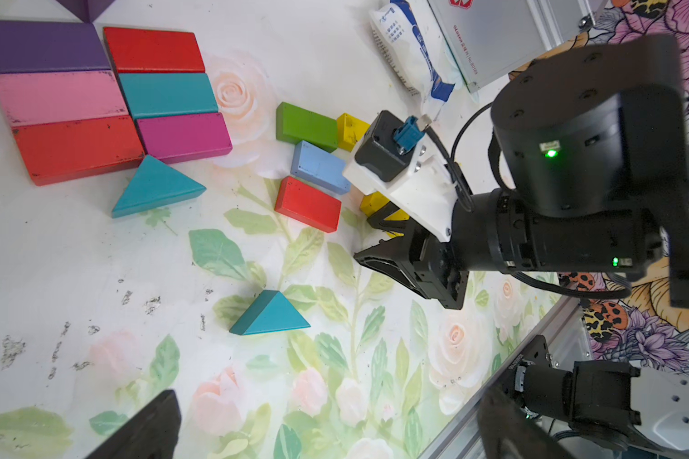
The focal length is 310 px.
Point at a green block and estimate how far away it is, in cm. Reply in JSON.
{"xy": [301, 124], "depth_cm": 28.7}
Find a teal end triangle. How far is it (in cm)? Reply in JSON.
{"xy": [159, 186], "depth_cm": 19.8}
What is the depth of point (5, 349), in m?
0.17
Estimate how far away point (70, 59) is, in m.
0.19
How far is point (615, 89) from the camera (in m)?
0.13
